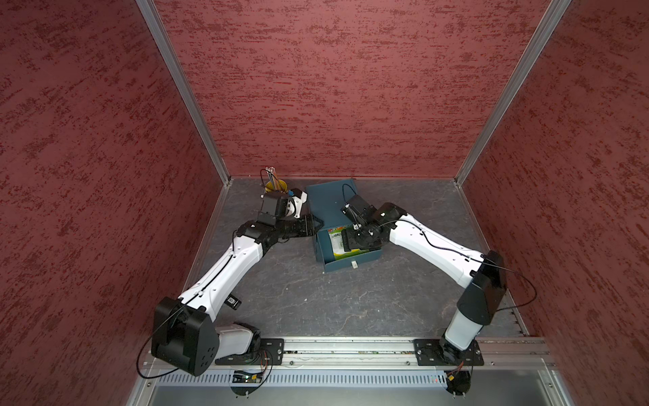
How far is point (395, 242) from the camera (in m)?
0.553
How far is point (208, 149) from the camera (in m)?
1.095
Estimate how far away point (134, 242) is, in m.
0.692
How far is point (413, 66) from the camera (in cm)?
84.8
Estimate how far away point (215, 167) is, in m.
1.180
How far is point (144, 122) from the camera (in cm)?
72.6
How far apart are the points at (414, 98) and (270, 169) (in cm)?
63.7
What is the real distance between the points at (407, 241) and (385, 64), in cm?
64.4
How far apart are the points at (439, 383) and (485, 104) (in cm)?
99.4
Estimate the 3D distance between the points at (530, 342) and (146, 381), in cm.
118.2
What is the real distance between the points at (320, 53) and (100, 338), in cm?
100.1
